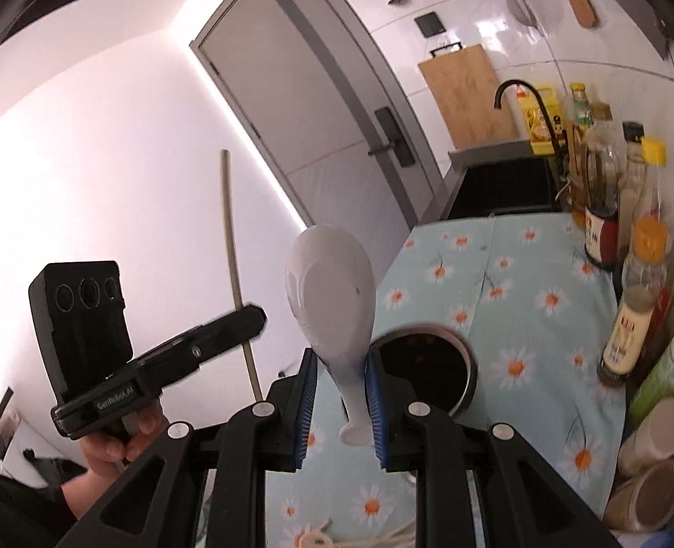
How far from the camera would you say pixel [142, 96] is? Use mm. 988
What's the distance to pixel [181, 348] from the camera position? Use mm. 126
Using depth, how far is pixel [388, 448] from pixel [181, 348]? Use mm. 114
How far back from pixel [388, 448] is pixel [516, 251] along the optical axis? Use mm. 383
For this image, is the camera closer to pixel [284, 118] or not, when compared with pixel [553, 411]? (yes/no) no
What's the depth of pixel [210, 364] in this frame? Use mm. 1337
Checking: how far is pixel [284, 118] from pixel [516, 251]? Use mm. 1272
